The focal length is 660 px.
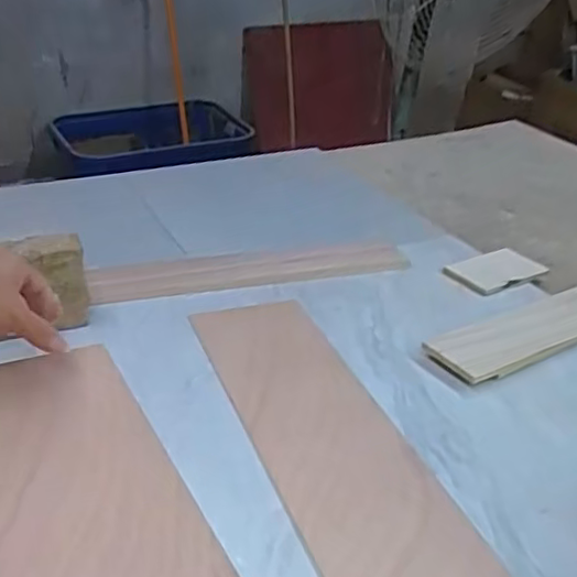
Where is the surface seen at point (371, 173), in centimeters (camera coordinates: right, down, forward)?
(15.3, -21.5, 133.6)

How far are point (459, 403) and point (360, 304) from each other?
0.201m

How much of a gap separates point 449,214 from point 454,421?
53.8 cm

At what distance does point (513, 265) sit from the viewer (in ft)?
3.142

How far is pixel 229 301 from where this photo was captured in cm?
82.7

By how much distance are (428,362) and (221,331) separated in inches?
9.16

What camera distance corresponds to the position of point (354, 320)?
31.62 inches

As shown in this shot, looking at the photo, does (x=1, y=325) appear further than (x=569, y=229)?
No

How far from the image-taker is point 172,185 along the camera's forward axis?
116.2 cm

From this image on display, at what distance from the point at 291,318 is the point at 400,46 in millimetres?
1016

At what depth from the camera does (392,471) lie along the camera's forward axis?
23.28 inches

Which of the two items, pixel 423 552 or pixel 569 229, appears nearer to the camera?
pixel 423 552

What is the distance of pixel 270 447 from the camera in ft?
1.980

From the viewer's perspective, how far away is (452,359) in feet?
2.407

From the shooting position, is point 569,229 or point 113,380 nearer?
point 113,380

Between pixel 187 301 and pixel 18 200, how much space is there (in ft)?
1.467

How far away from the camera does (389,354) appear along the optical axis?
2.499 ft

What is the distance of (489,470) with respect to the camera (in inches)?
23.90

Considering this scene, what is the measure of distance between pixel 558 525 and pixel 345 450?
0.182 metres

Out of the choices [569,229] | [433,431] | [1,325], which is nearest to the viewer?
[1,325]

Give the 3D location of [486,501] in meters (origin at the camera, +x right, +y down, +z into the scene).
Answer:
(0.168, 0.184, 0.576)

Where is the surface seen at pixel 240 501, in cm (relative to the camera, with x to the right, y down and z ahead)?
(-4.0, 18.2, 54.4)

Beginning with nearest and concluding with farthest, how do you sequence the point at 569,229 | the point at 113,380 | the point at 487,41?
the point at 113,380 < the point at 569,229 < the point at 487,41
